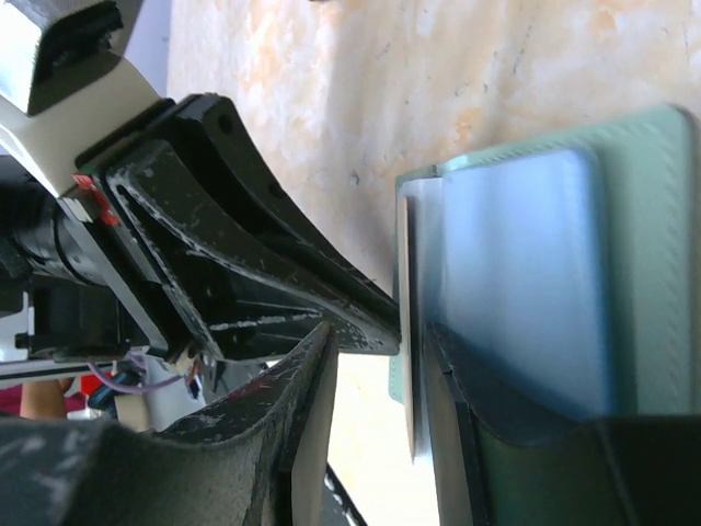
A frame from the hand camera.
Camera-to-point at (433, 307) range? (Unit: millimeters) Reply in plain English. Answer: Depth: 137 mm.
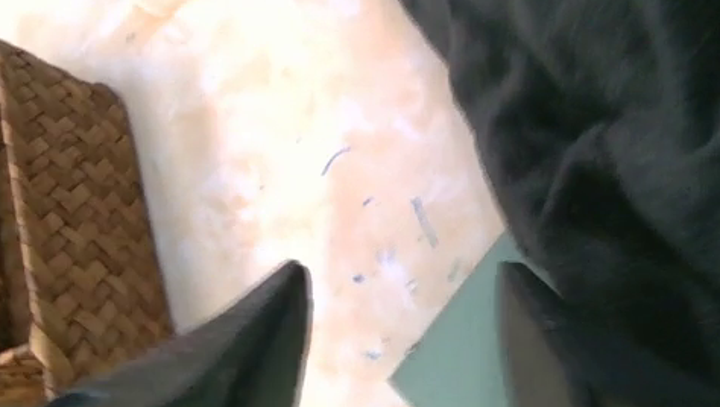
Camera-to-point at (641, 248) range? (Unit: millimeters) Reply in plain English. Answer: Depth: 141 mm.
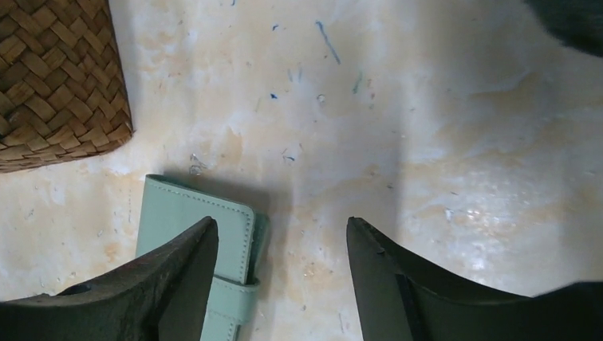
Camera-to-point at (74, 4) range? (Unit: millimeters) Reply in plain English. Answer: Depth: 175 mm.
